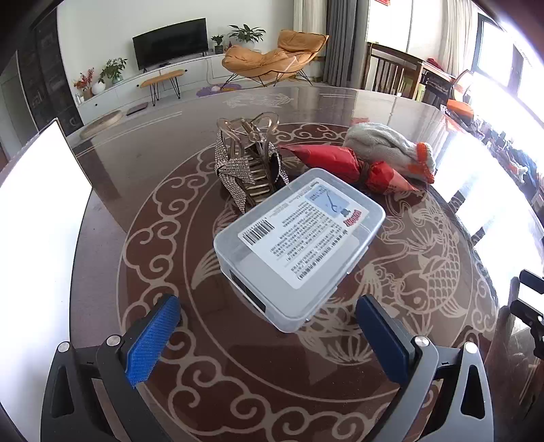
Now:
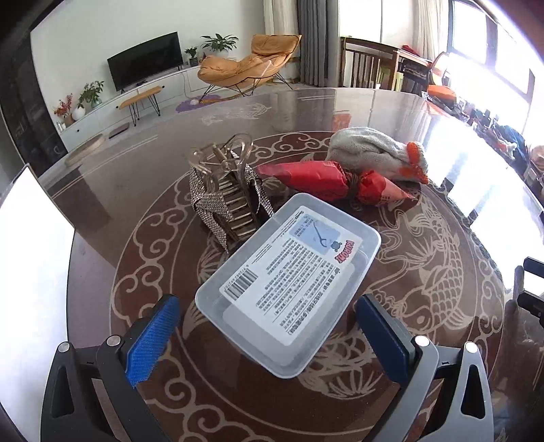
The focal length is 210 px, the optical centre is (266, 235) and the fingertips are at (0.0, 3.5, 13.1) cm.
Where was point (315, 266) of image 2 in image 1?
[326, 226]
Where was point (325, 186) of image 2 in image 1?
[339, 169]
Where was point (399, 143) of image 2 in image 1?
[410, 142]
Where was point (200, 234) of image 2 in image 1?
[218, 199]
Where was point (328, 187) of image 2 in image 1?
[342, 170]
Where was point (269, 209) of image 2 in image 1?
[287, 181]
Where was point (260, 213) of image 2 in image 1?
[279, 182]
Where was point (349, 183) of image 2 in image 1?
[361, 169]
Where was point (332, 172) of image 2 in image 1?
[346, 156]
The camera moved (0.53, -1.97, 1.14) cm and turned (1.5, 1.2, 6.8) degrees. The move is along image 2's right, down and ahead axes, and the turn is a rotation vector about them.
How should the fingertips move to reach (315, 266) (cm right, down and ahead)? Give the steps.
In image 1: (326, 226)
Lens distortion: small
Without the rotation = (326, 226) rotated by (-1.5, -1.2, -6.8) degrees = (320, 225)
Parallax in y = 225 − 266 = -41 px
Pixels from centre = 225 − 235 = -10 px
Depth = (focal length × move down − pixels from centre × move ahead) / parallax = (210 × (-1.97) − (-10) × 1.14) / (-41) = (-413.7 − (-11.4)) / (-41) = -402.3 / (-41) = 9.8 cm
Right of the camera = (x − centre x) × depth / focal length = (315 − 266) × 9.8 / 210 = 2.3 cm
Down from the camera = (y − centre y) × depth / focal length = (266 − 235) × 9.8 / 210 = 1.4 cm
From the fingertips = (right, down, depth) − fingertips = (2.3, 1.4, 9.8) − (0.0, 3.5, 13.1) = (2.3, -2.1, -3.3) cm
Between the fingers? no
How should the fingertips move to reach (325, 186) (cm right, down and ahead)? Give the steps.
In image 1: (339, 169)
Lens distortion: too large to triangulate
Depth ≈ 13.9 cm
Right of the camera ≈ 4.1 cm
Down from the camera ≈ -3.4 cm
From the fingertips = (right, down, depth) − fingertips = (4.1, -3.4, 13.9) − (0.0, 3.5, 13.1) = (4.1, -6.9, 0.8) cm
Between the fingers? no
